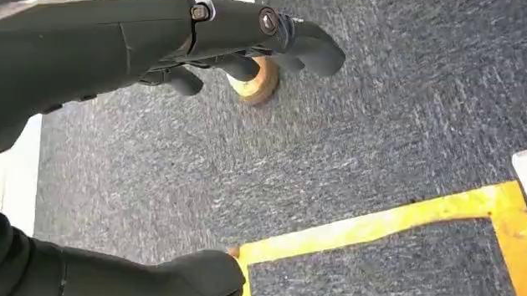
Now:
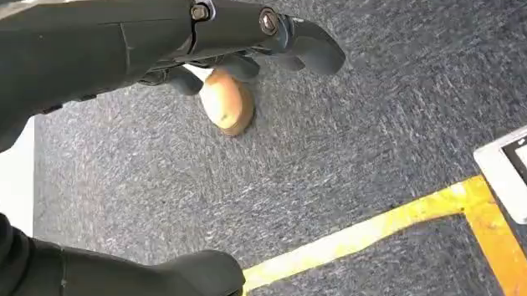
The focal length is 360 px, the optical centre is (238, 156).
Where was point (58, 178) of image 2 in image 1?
[67, 125]
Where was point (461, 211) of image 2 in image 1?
[487, 216]
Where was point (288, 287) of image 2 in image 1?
[291, 266]
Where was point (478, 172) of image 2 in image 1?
[513, 177]
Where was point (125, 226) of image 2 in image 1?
[130, 183]
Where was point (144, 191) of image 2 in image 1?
[153, 150]
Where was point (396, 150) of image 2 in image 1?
[426, 142]
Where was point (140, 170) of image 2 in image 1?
[151, 128]
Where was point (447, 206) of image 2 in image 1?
[474, 208]
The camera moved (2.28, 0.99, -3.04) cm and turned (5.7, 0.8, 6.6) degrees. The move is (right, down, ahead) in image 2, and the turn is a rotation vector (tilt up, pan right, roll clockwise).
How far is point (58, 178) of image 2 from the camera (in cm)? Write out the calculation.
Same point in image 1: (67, 125)
Lens distortion: small
Corrected for the turn = (67, 125) rotated by (-5.7, -0.8, -6.6) degrees = (61, 181)
Shift in x = 61 - 58 = 3 px, too small to triangulate
Depth by eye ~ 129.1 cm
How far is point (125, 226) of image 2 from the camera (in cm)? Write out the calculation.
Same point in image 1: (130, 183)
Lens distortion: small
Corrected for the turn = (130, 183) rotated by (-5.7, -0.8, -6.6) degrees = (129, 232)
Shift in y = 232 - 226 = 6 px, too small to triangulate
Depth by eye ~ 99.3 cm
